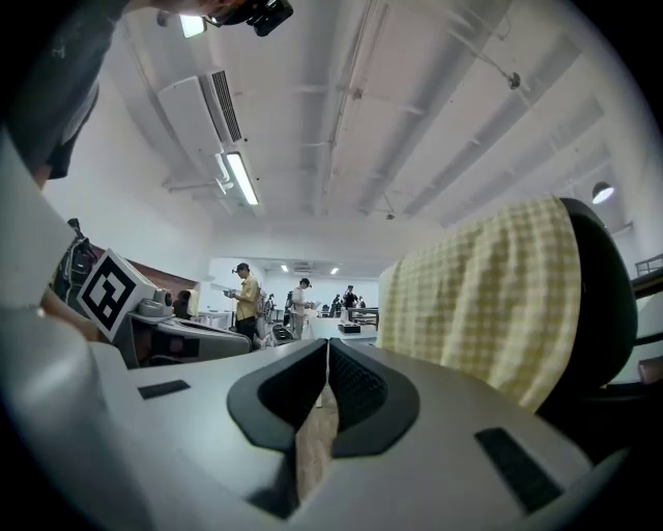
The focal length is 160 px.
What's the range from the camera to point <296, 184>? Round it. 3.1 m
What's the range from the camera to point <422, 164>? Round it. 2.6 m
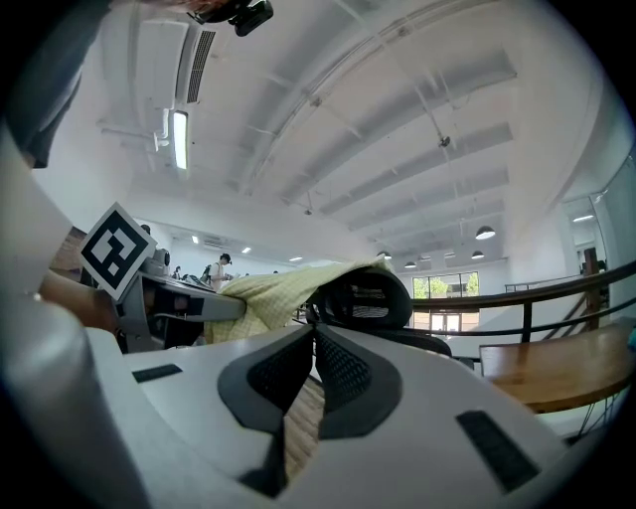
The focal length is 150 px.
What's the range from the camera to point <264, 166>? Round it. 2.8 m
What's the range from the camera to point <352, 197>? Round it. 4.0 m
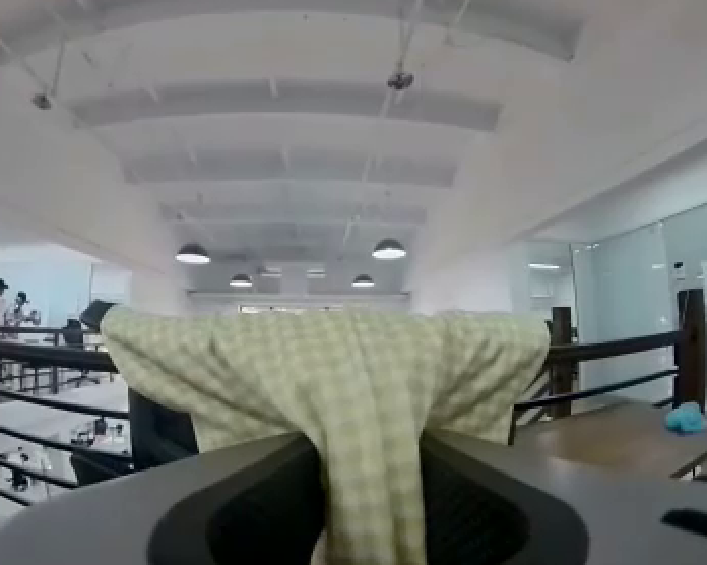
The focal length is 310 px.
What's the range from the camera to point <387, 135>? Round it. 3.7 m
What's the range from the camera to point <254, 106>? Round it. 3.2 m
